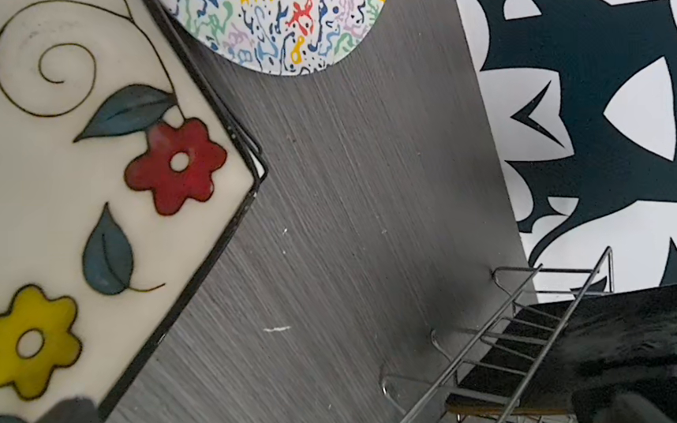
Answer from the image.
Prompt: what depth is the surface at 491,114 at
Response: Approximately 613 mm.

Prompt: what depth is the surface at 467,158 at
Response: Approximately 538 mm.

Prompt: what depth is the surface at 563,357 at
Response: Approximately 468 mm.

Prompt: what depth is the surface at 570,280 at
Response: Approximately 747 mm.

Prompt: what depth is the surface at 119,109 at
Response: Approximately 207 mm.

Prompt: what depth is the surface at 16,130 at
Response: Approximately 181 mm.

